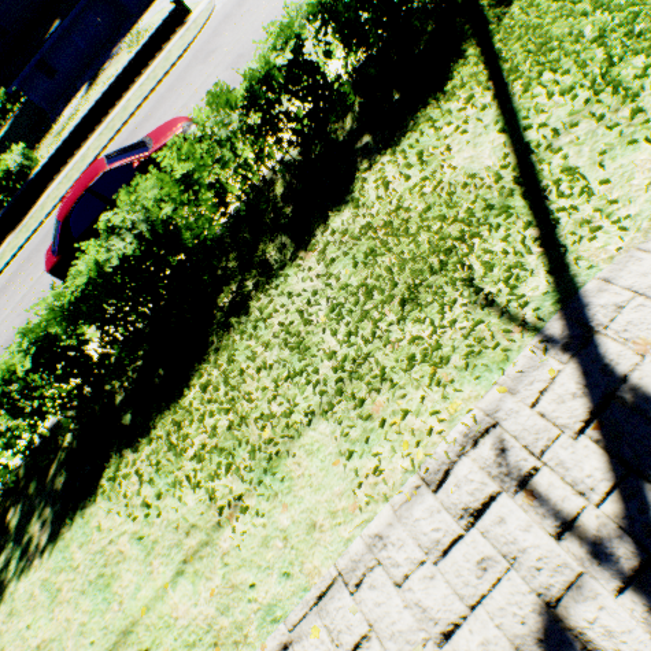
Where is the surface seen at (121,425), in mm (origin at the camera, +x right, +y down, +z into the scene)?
(-3334, 1613, 7210)

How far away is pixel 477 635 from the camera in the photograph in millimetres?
3381

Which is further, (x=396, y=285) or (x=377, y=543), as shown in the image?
(x=396, y=285)

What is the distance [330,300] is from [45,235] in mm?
15009

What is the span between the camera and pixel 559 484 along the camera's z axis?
347 centimetres

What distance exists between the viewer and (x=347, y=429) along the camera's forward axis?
4794mm

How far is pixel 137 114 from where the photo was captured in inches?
648

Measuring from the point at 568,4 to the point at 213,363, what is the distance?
6.92m

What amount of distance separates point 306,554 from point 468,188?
14.6 feet

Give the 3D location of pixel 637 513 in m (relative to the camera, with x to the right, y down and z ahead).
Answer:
(2.16, 1.29, 3.14)

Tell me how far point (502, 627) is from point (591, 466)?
133cm

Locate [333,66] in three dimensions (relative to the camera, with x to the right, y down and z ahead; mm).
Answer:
(162, -5234, 8549)

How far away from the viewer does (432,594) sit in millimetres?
3664

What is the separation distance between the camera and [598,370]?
144 inches

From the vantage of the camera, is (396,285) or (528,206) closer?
(528,206)

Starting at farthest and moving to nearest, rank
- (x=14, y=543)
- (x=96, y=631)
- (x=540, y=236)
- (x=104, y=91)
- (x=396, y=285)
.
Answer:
(x=104, y=91), (x=14, y=543), (x=96, y=631), (x=396, y=285), (x=540, y=236)

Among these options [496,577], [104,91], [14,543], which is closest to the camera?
[496,577]

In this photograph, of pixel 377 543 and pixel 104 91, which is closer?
pixel 377 543

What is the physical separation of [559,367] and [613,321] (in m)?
0.58

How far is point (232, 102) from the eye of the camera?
20.8 feet

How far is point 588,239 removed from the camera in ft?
13.5

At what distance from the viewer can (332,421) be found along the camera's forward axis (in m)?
4.95

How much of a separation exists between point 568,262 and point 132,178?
882 centimetres
